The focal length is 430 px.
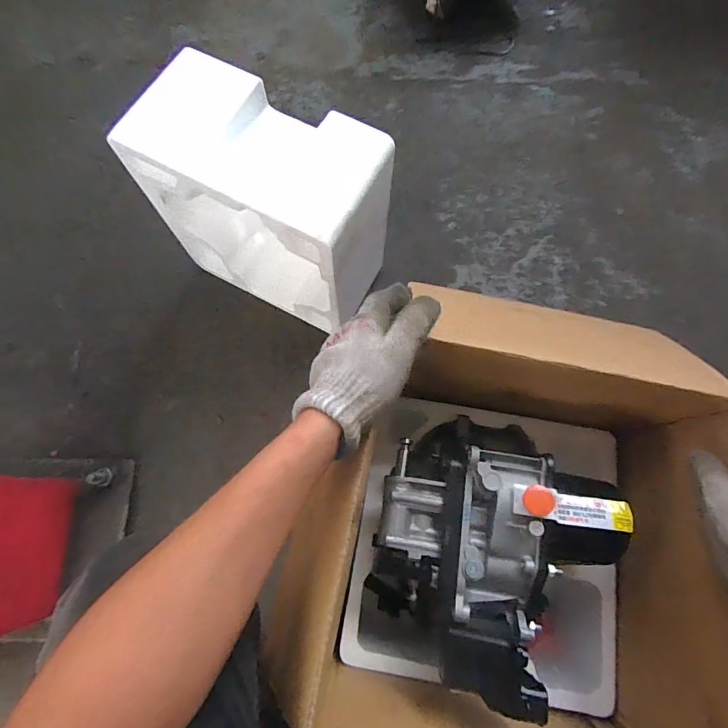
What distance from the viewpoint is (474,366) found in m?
0.44

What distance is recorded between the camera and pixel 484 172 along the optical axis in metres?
0.77

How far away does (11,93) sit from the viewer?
2.558 feet

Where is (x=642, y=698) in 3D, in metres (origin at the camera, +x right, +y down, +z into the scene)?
(0.257, 0.309, 0.398)

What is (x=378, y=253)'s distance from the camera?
64.1 centimetres

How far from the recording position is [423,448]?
19.08 inches

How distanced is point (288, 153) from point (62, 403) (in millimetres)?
513

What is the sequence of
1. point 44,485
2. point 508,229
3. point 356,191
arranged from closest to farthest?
point 356,191 → point 44,485 → point 508,229

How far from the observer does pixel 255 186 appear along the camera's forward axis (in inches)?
17.57

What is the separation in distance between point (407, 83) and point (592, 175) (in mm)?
386

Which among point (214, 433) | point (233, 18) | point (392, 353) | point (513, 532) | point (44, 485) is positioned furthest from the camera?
point (233, 18)

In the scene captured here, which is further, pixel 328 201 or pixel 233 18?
pixel 233 18

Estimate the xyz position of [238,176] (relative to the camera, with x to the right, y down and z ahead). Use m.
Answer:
(-0.131, -0.195, 0.449)

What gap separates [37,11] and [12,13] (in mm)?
60

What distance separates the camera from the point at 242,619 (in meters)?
0.27

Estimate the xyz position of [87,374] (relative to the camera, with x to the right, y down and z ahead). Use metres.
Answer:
(-0.433, 0.016, 0.677)

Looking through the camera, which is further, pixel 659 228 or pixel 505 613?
pixel 659 228

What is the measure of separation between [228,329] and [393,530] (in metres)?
0.45

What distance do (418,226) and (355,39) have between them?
1.442 feet

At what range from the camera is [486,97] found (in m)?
0.83

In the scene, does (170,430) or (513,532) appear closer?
(513,532)

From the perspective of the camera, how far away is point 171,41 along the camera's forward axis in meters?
0.84

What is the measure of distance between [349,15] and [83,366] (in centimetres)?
85.1
